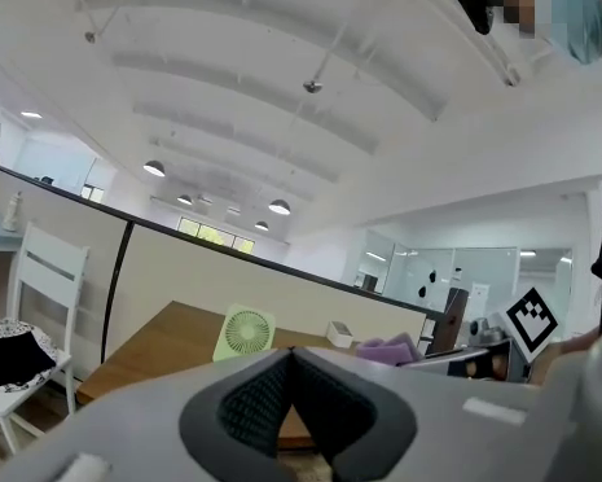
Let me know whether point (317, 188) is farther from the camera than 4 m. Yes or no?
Yes.
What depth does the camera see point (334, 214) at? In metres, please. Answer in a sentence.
It's roughly 4.70 m from the lens.
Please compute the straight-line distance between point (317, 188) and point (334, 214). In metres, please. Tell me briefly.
About 1.19 m, straight-line.
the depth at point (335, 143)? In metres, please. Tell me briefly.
Roughly 3.88 m.
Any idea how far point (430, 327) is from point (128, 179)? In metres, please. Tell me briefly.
approx 7.35 m
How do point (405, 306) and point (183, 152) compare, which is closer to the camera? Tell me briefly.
Should be point (405, 306).
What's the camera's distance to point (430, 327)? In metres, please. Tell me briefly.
Somewhere near 1.42 m.
